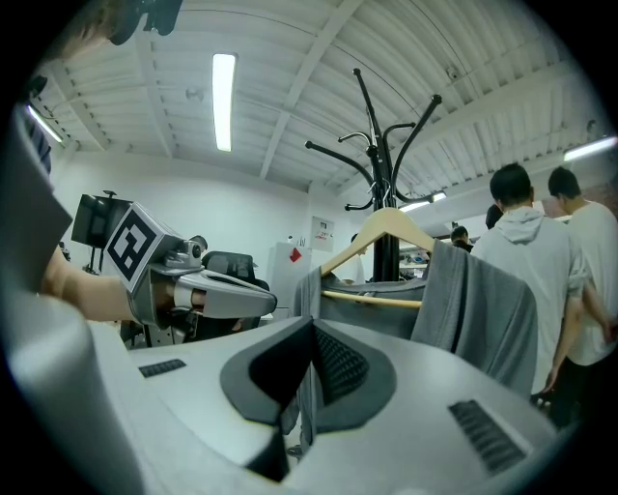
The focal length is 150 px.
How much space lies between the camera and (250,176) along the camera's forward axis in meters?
2.275

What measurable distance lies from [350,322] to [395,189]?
0.977ft

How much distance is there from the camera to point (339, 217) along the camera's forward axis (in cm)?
277.9

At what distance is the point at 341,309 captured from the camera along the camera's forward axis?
0.263m

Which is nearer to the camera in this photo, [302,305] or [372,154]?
[372,154]

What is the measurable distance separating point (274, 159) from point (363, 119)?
1459mm

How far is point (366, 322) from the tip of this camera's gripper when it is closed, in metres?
0.176

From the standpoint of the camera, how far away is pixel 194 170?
1.839m

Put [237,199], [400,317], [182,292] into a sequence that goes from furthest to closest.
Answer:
[237,199]
[400,317]
[182,292]

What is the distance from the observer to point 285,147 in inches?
74.50

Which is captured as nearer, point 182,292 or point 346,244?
point 182,292

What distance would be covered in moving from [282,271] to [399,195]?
167.8 cm

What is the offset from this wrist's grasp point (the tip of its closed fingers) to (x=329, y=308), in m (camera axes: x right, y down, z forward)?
(0.045, 0.074, 0.171)

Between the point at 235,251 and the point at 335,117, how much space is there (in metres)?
2.212

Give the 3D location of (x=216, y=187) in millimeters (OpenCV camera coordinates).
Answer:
(-1501, -934, 1993)

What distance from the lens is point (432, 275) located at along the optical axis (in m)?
0.158

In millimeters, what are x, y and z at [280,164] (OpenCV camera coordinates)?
(-520, -1384, 2278)

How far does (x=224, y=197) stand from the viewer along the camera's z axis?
203.2 cm

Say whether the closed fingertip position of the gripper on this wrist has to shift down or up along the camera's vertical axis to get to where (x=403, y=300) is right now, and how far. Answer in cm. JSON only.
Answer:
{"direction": "down", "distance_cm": 3.0}

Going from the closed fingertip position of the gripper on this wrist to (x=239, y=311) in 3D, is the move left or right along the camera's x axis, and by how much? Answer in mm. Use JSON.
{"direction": "left", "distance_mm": 72}

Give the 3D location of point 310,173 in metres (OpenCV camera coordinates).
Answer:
(-0.008, -1.299, 2.463)

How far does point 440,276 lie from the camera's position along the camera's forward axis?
150mm

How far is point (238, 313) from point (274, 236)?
7.374 ft

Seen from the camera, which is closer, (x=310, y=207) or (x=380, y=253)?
(x=380, y=253)

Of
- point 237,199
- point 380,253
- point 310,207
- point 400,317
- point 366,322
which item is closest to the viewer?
point 400,317

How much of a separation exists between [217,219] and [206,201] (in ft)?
1.170

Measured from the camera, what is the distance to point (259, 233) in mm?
2216
